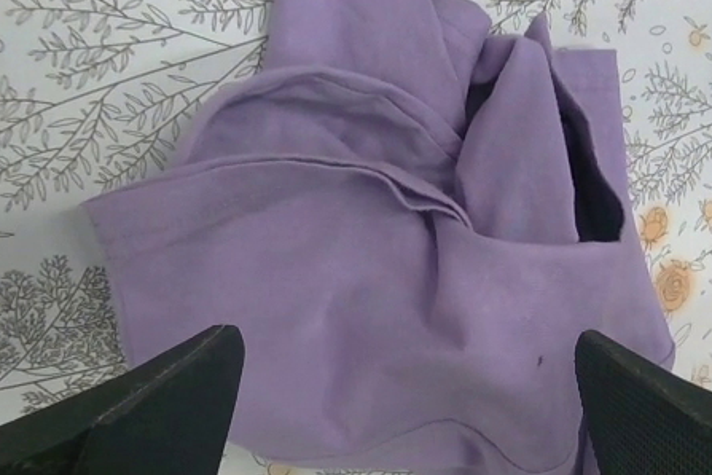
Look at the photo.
What is the projected distance from the fingertips to the lavender cloth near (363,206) along the approach direction? -> About 2.9 in.
How much left-right adjustment before the fingers are lined up with the lavender cloth? -> 0.6 in left.
